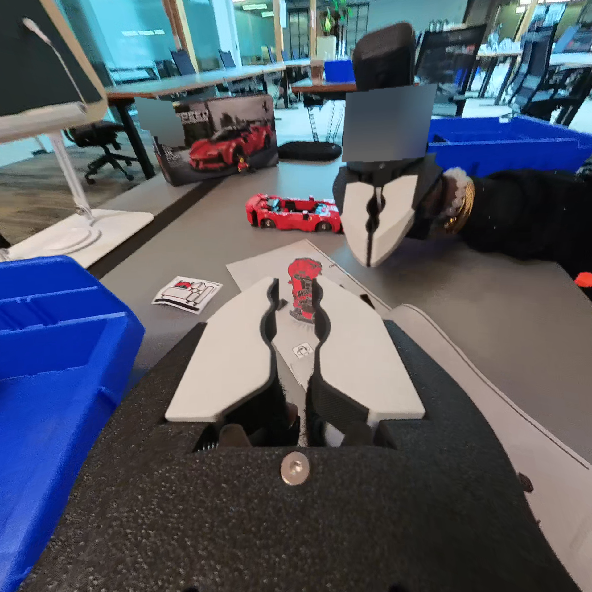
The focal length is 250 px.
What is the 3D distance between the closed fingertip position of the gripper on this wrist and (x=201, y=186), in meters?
0.520

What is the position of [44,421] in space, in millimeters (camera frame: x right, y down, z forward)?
(-190, 95, 188)

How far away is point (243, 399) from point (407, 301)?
0.810ft

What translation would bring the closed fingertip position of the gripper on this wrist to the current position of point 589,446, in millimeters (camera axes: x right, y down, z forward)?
(196, 109, 21)

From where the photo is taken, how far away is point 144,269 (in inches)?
13.25

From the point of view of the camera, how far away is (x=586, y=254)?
0.285m

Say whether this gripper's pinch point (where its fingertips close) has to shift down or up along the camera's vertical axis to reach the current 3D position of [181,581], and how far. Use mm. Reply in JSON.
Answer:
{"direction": "down", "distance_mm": 52}

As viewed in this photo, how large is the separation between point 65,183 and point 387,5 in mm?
6367

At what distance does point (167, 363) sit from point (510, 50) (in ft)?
21.534

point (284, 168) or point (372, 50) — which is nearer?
point (372, 50)

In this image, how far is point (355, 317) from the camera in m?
0.096

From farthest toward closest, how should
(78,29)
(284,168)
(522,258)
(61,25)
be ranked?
(78,29), (284,168), (61,25), (522,258)

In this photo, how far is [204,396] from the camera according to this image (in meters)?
0.068

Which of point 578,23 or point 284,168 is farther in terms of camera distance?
point 578,23

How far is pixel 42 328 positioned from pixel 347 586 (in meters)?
0.248

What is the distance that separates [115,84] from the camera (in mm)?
4220

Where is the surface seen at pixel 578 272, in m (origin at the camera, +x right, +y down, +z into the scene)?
(0.330, -0.028, 0.290)

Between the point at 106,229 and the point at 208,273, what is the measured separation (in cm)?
23.7

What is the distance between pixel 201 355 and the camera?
0.266 feet

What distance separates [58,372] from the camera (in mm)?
216

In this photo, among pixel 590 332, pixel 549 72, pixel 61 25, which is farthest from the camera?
pixel 549 72

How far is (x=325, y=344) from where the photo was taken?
3.32 inches

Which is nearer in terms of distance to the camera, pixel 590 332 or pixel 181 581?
pixel 181 581

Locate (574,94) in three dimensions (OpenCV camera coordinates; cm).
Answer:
(288.1, -208.5, 256.6)

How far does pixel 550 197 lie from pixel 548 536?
12.88 inches

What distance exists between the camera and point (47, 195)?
243.2 cm

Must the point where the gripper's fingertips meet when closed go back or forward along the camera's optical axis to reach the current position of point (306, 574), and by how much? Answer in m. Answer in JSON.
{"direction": "back", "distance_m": 0.107}
